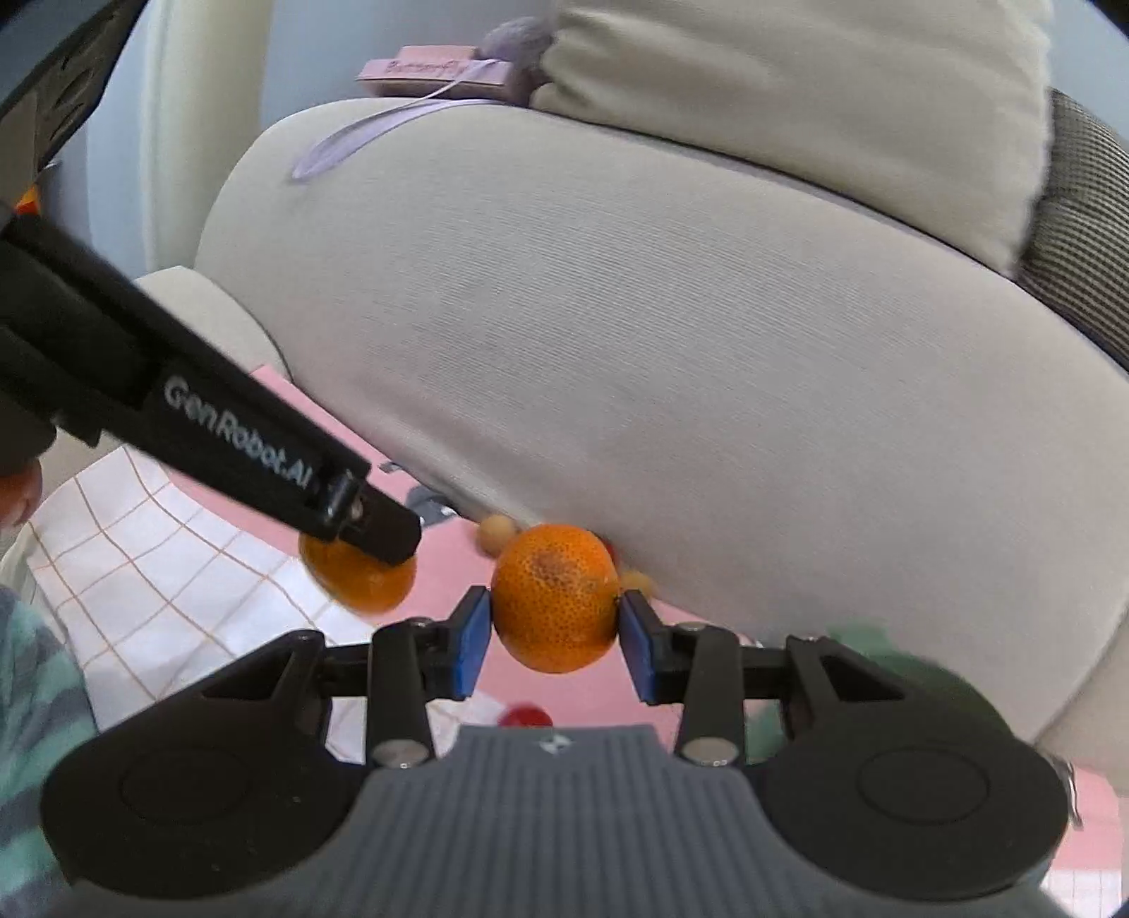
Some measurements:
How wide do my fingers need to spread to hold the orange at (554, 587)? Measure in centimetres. About 3.3 cm.
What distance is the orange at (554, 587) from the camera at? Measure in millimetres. About 131 mm.
